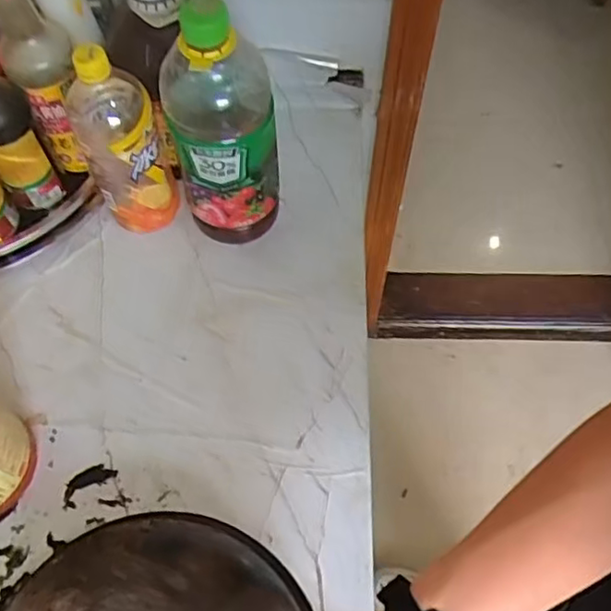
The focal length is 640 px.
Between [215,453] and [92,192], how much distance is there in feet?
1.140

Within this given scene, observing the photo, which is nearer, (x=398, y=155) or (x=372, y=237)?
(x=398, y=155)

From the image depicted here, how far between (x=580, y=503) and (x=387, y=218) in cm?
76.1

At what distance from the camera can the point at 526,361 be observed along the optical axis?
1.487m

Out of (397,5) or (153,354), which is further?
(397,5)

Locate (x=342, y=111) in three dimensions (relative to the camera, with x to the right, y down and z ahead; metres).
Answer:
(0.048, -0.250, 0.823)

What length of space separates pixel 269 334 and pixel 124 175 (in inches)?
8.85

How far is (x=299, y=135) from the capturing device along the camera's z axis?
2.658 feet

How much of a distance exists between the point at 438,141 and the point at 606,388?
78.0cm

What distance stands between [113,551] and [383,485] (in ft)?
2.936

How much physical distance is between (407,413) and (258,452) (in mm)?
837

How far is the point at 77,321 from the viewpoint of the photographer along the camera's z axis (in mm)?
702

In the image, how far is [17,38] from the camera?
616mm

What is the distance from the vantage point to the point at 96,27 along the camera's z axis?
0.670 meters

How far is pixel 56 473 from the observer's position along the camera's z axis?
2.054 ft

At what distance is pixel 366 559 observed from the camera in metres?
0.587

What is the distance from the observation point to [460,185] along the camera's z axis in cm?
188.6

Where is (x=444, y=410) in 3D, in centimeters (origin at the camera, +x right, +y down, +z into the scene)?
(31.4, 23.7, 144.3)

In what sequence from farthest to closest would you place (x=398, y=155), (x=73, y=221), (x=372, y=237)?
1. (x=372, y=237)
2. (x=398, y=155)
3. (x=73, y=221)

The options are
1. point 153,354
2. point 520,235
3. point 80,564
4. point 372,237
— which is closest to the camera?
point 80,564

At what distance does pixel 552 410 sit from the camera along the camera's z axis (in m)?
1.444

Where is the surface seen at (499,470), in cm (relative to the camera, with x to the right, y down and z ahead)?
(40.9, 34.7, 134.3)

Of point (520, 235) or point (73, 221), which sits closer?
point (73, 221)
